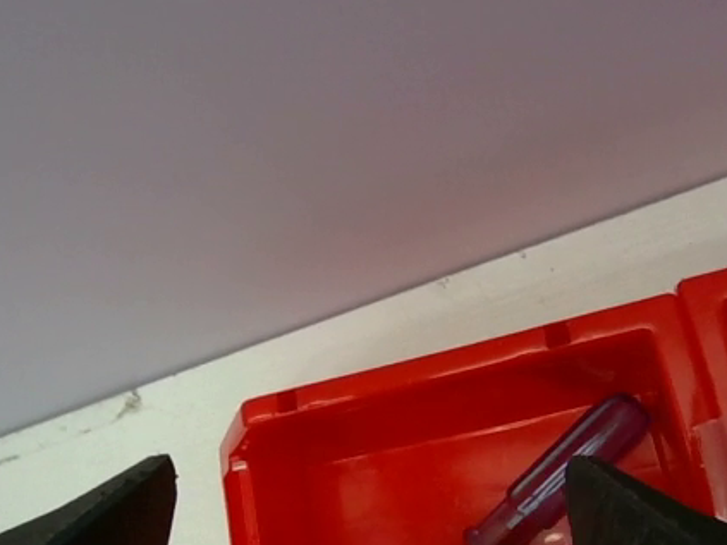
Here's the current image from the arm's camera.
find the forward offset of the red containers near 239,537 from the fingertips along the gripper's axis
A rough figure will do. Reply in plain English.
4 centimetres more.

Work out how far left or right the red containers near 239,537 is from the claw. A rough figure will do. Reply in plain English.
5 centimetres left.

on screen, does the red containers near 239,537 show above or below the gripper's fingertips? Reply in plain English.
In the camera image, the red containers near 239,537 is below the gripper's fingertips.

